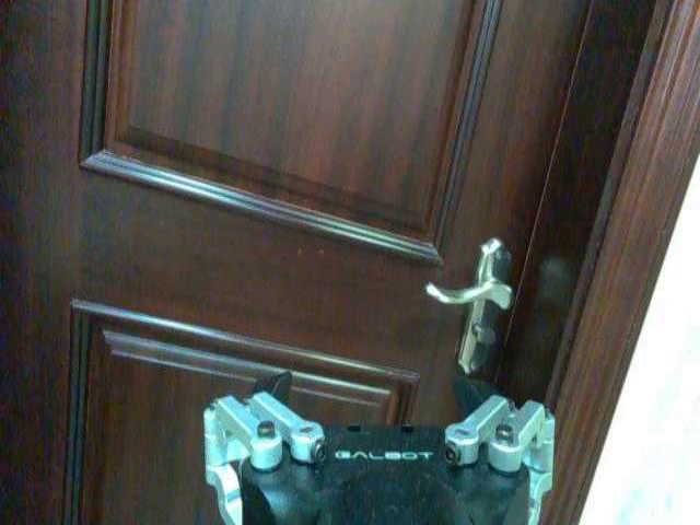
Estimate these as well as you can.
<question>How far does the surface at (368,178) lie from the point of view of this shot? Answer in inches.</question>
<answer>About 18.1 in</answer>
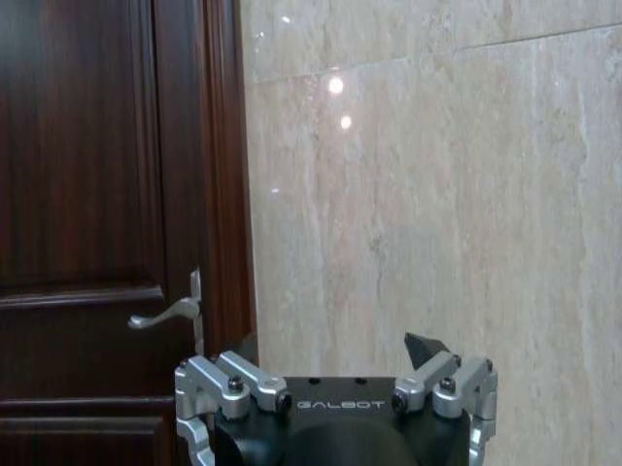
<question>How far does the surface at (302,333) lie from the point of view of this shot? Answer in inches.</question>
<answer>About 15.9 in</answer>
